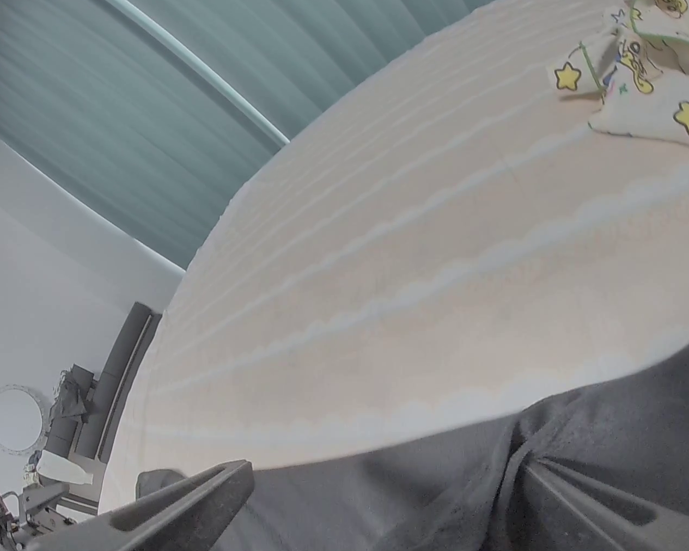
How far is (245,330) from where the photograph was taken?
1.048 ft

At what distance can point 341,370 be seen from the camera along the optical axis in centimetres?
17.1

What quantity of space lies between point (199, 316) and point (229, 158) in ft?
4.470

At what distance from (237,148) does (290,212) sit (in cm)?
134.2

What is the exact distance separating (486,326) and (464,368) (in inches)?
0.89

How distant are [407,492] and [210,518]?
0.250 ft

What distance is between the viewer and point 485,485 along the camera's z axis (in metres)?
0.069

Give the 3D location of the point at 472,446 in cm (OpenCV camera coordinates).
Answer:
(4.8, 6.3, 8.7)

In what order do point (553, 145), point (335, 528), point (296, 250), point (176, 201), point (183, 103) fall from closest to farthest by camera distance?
1. point (335, 528)
2. point (553, 145)
3. point (296, 250)
4. point (183, 103)
5. point (176, 201)

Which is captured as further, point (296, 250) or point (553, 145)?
point (296, 250)

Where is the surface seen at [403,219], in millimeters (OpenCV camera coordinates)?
(46, -45, 220)

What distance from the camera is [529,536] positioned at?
5.2cm

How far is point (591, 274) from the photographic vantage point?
0.096 metres

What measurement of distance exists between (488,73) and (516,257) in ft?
1.018

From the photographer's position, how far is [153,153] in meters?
1.578

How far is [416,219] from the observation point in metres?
0.209

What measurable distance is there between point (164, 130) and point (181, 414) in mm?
1748

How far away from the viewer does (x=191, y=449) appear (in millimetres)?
262

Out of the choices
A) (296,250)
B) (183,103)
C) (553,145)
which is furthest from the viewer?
(183,103)

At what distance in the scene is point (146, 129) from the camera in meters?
1.449

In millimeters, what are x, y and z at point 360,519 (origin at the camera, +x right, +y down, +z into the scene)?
(5, 106, 96)

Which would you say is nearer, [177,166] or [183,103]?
[183,103]

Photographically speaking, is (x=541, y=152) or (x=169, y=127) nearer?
(x=541, y=152)
